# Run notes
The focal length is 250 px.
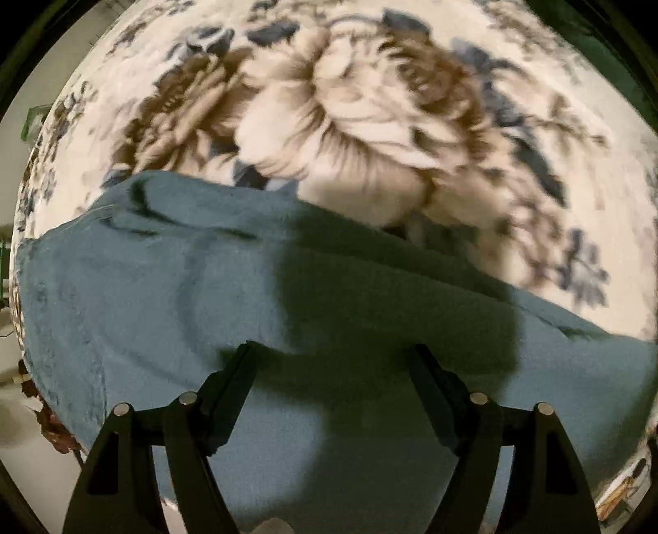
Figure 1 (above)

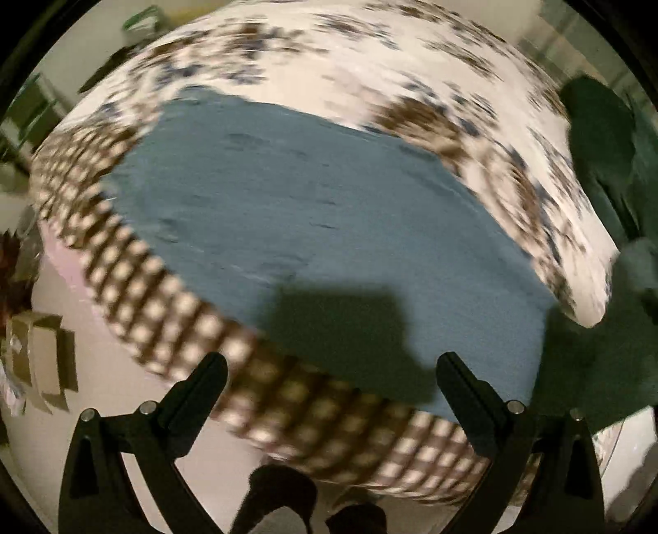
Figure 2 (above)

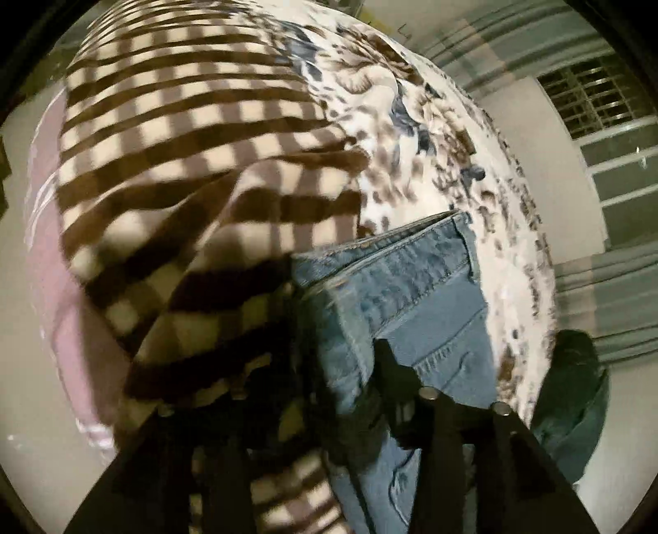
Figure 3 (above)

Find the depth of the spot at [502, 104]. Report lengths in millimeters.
931 mm
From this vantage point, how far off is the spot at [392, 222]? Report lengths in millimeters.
169 mm
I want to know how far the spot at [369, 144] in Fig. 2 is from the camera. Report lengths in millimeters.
227 mm
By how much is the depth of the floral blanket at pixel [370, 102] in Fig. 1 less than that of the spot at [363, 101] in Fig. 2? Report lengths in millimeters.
129 mm
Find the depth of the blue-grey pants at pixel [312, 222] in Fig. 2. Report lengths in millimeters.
198 mm
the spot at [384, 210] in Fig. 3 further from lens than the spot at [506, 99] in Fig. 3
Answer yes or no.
no
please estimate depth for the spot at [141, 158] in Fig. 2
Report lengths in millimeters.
187 mm
